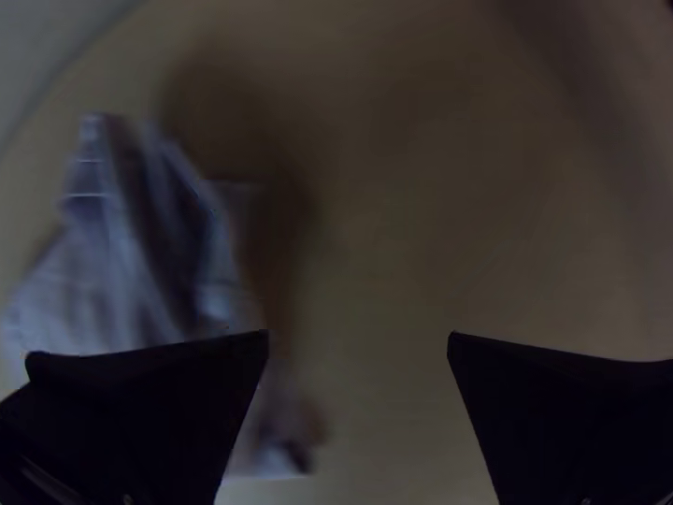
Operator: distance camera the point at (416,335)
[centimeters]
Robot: 18.9
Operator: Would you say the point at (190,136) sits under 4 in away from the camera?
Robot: No
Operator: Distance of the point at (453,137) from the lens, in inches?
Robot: 7.6
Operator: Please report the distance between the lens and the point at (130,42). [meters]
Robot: 0.221
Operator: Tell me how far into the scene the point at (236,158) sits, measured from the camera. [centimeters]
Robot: 20.4
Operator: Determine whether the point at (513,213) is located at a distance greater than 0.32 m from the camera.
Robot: No
